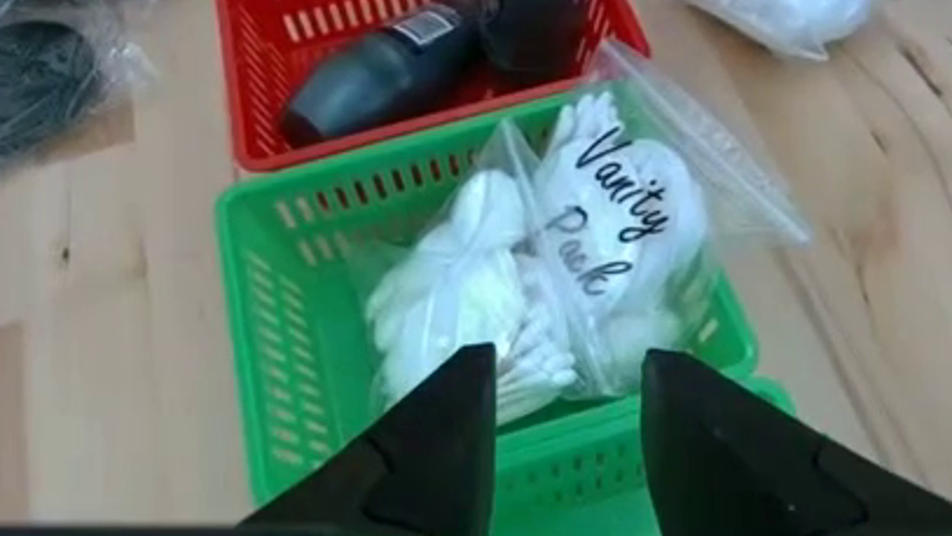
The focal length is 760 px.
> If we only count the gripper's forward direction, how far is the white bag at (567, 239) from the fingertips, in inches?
5.2 inches
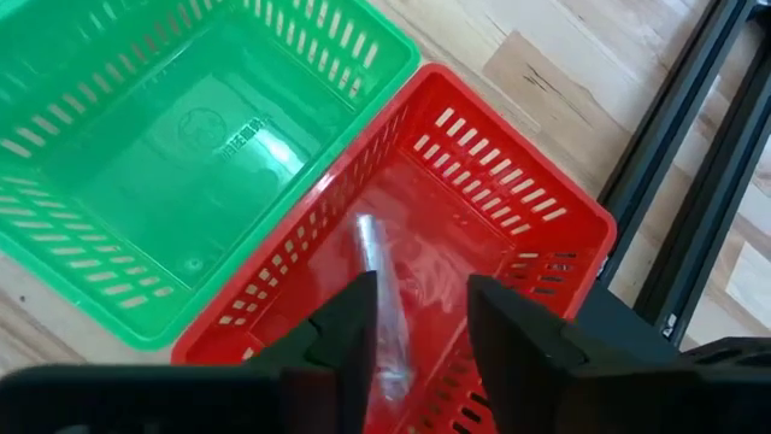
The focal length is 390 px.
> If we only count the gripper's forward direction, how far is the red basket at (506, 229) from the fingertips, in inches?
4.0 inches
